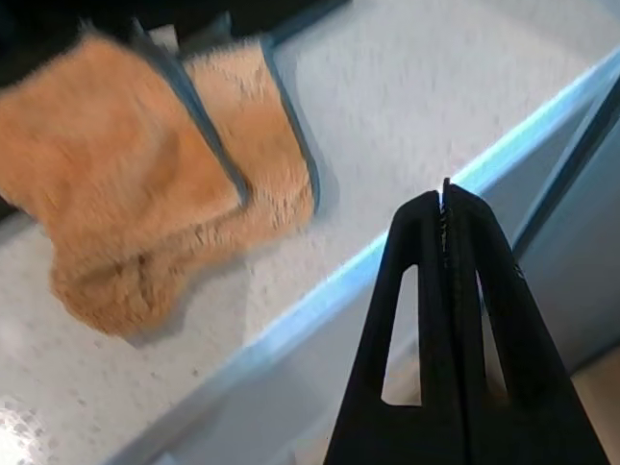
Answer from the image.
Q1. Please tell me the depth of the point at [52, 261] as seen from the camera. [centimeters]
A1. 30.3

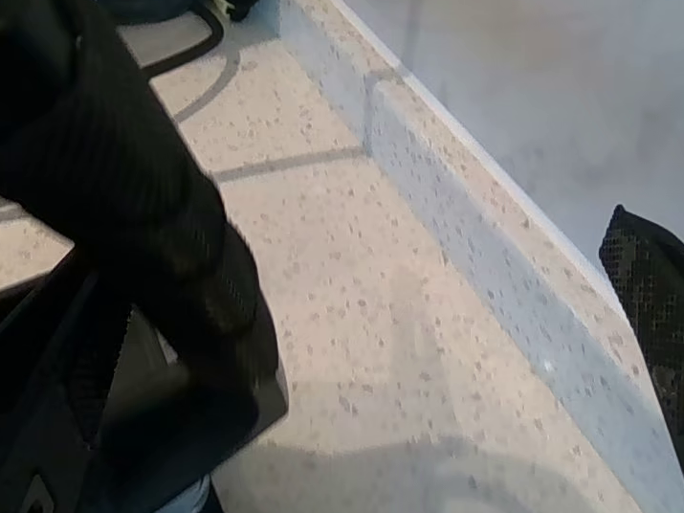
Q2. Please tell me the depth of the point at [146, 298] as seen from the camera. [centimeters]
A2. 10.4

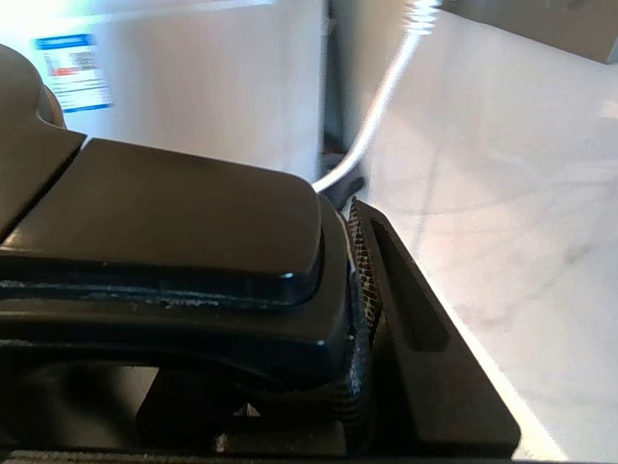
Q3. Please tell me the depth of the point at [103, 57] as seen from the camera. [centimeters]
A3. 34.1

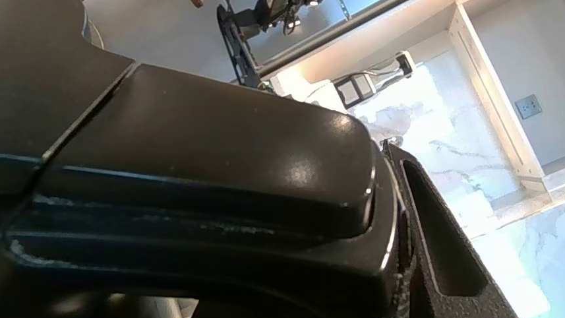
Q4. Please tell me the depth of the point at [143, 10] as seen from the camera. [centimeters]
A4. 151.6

